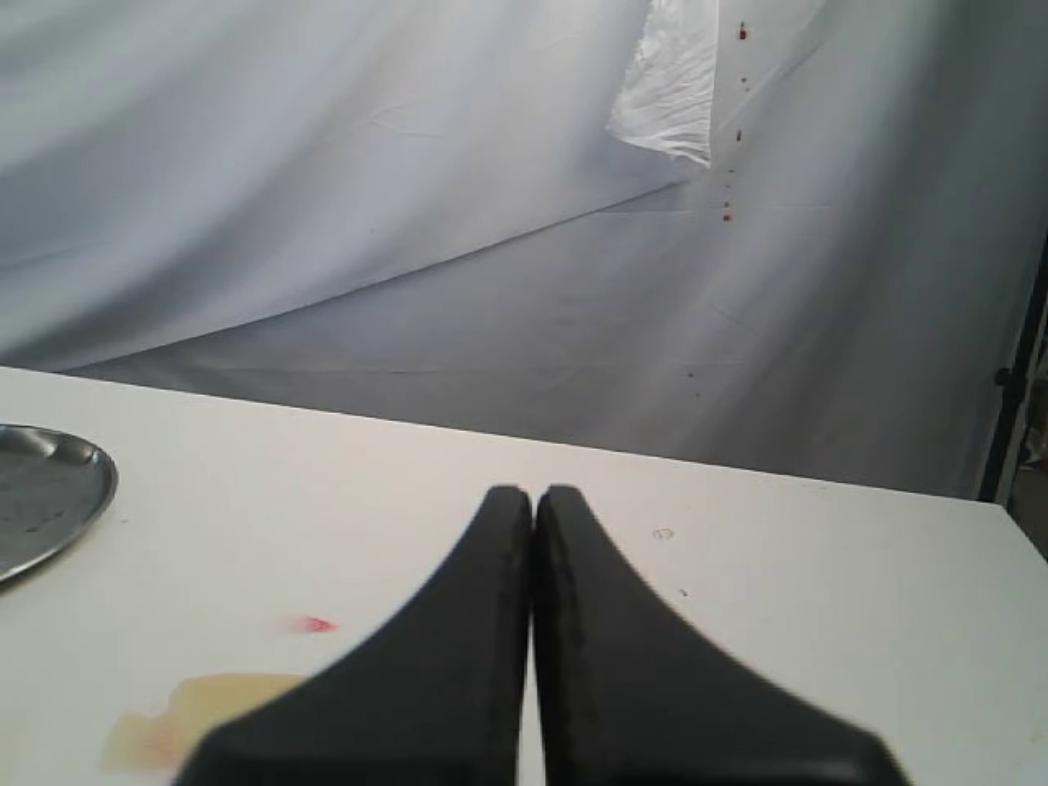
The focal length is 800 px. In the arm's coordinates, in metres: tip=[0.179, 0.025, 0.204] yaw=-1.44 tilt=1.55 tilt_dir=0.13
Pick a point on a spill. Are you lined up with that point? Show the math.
Spill: at (172, 718)
Where the gripper would land if it went straight down: below the picture
Error right in the picture ~ -0.134 m
Error up in the picture ~ 0.170 m
Picture right, in the arm's axes = (cos(yaw), sin(yaw)) = (cos(-1.44), sin(-1.44)) = (0.130, -0.991)
Picture up, in the arm's axes = (-sin(yaw), cos(yaw)) = (0.991, 0.130)
Move = error right * picture right + error up * picture up = -0.134 * (0.130, -0.991) + 0.170 * (0.991, 0.130) = (0.151, 0.155) m
Target = tip + move = (0.179, 0.025) + (0.151, 0.155) = (0.330, 0.180) m
Distance to move = sqrt(0.151**2 + 0.155**2) = 0.216 m
Lined up (within 0.02 m)? 0.216 >= 0.02, so no
